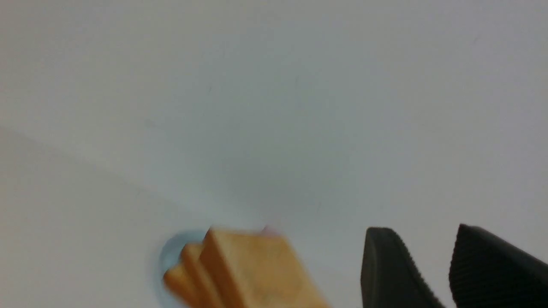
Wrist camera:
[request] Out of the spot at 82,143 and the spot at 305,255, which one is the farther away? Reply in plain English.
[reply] Between the spot at 305,255 and the spot at 82,143, the one that lies farther from the camera is the spot at 305,255.
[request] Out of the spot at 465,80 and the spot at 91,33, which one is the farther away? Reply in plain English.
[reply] Between the spot at 91,33 and the spot at 465,80, the one that lies farther from the camera is the spot at 465,80.
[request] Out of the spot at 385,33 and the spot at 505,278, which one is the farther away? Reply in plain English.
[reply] Between the spot at 505,278 and the spot at 385,33, the one that lies farther from the camera is the spot at 385,33.
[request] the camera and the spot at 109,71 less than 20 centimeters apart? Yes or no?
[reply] no
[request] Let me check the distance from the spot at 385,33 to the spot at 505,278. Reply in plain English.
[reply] The vector from the spot at 385,33 to the spot at 505,278 has a length of 50.7 centimeters.
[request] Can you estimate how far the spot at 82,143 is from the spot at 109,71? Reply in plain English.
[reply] The 3D distance between the spot at 109,71 and the spot at 82,143 comes to 10.6 centimeters.
